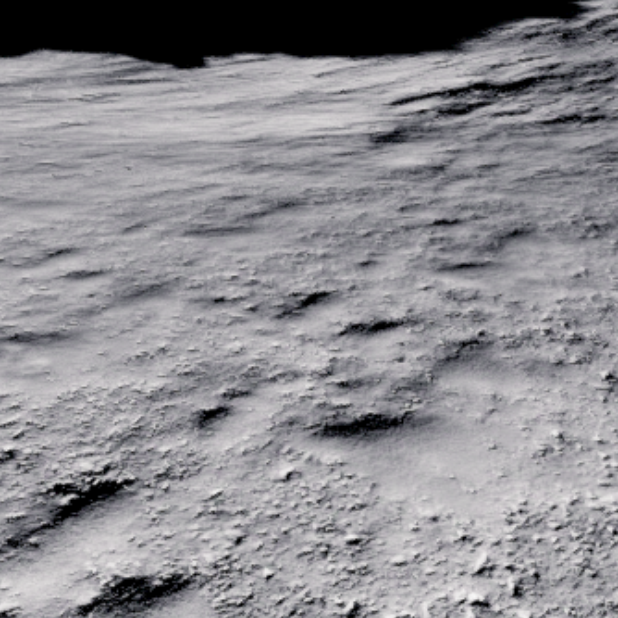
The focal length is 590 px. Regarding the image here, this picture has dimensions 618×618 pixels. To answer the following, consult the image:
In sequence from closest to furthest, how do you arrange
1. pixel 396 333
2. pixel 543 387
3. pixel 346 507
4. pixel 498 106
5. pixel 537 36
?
pixel 346 507, pixel 543 387, pixel 396 333, pixel 498 106, pixel 537 36

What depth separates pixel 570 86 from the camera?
20.7m

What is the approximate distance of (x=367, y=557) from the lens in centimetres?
372

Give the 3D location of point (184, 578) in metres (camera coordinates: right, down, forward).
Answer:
(-0.79, 1.71, 3.55)

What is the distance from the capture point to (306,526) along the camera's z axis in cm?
399

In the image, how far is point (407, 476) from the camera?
14.8 feet

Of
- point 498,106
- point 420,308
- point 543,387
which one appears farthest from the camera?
point 498,106

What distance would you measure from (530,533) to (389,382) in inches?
88.0

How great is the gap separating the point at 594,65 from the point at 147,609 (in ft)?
81.0

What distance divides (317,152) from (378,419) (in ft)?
36.3

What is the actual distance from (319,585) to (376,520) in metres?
0.72

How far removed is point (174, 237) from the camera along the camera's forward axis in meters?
9.80

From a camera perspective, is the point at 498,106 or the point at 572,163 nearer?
the point at 572,163

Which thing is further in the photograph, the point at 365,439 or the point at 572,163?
the point at 572,163

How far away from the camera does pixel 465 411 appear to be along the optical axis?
5.38 meters

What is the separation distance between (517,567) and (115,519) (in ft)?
9.11

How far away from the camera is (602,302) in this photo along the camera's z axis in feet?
24.7

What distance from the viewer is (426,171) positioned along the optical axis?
531 inches

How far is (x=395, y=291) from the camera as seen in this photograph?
7.89 meters

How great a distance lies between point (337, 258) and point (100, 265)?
3418mm

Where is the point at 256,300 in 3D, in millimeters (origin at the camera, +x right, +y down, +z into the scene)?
(-664, -60, 7673)

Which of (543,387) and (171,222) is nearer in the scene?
(543,387)

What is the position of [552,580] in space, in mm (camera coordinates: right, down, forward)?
(1567, 1741, 3553)
